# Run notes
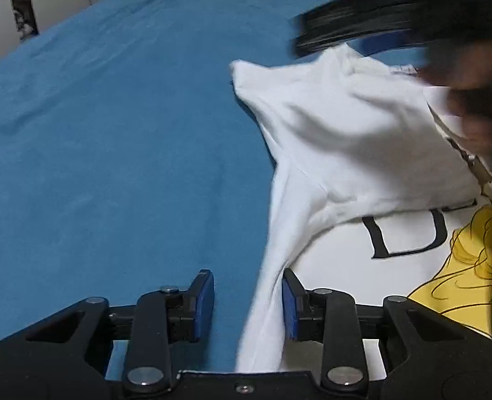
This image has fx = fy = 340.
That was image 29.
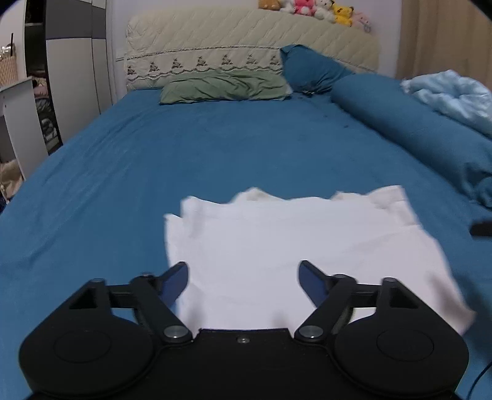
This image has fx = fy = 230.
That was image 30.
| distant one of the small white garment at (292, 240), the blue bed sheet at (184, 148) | the blue bed sheet |
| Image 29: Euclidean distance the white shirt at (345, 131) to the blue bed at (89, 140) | 8 inches |
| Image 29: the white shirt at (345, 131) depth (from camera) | 10 inches |
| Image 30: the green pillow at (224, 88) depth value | 37 inches |
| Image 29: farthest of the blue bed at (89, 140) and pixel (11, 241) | the blue bed at (89, 140) |
